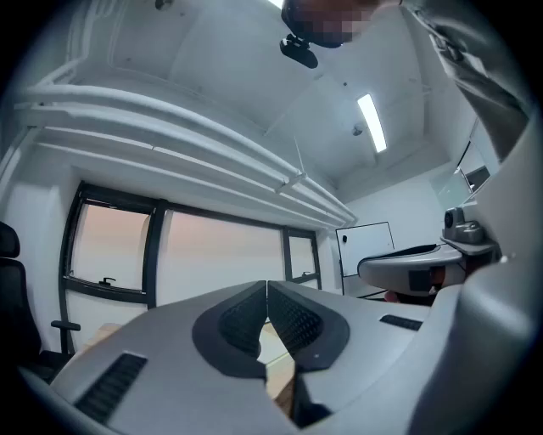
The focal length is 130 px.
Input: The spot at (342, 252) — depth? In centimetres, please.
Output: 213.5 centimetres
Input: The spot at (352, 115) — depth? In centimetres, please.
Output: 157.9 centimetres
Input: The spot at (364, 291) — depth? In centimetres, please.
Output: 213.9 centimetres
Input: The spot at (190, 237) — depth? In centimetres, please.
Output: 118.0 centimetres
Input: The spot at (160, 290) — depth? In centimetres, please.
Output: 84.8 centimetres
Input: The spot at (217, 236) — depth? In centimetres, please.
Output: 137.7 centimetres
